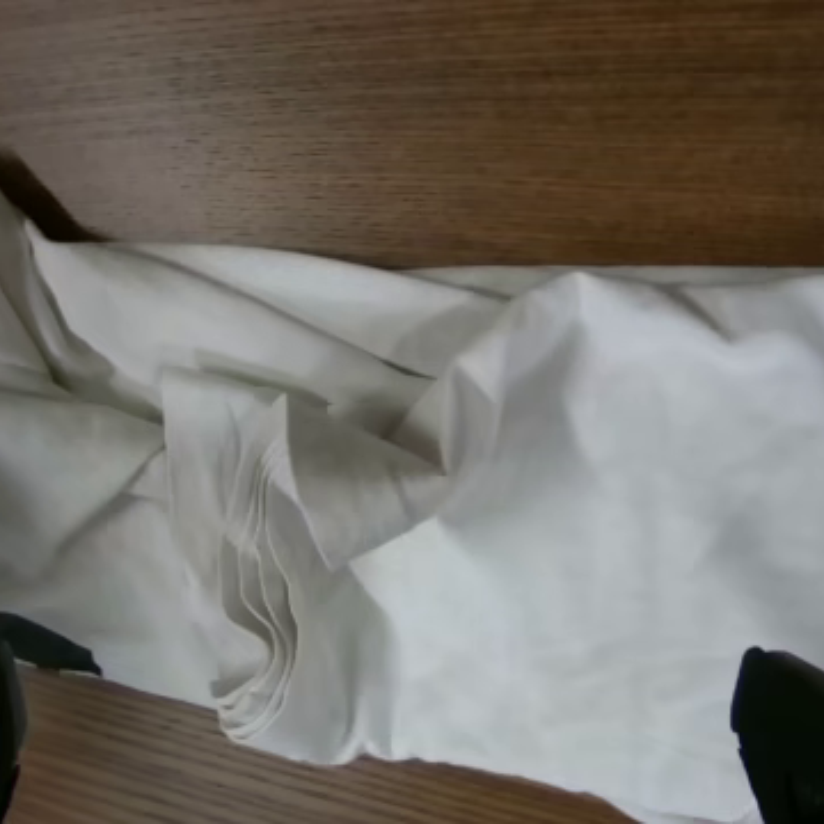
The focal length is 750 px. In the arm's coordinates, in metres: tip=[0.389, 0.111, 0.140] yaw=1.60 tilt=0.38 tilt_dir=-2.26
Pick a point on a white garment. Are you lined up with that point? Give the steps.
White garment: pixel (545, 481)
Where the gripper would land: (523, 457)
Gap right in the image ≈ 0.006 m
Gap up in the image ≈ -0.007 m
Image right, in the arm's axes = (cos(yaw), sin(yaw)) = (cos(1.60), sin(1.60)) = (-0.029, 1.000)
Image up, in the arm's axes = (-sin(yaw), cos(yaw)) = (-1.000, -0.029)
Move = gap right · image right + gap up · image up = 0.006 · (-0.029, 1.000) + (-0.007) · (-1.000, -0.029) = (0.007, 0.006) m
Goal = tip + move = (0.389, 0.111) + (0.007, 0.006) = (0.396, 0.117) m
Distance to move = √(0.007² + 0.006²) = 0.009 m
Lined up (within 0.02 m)? 0.009 < 0.02, so yes
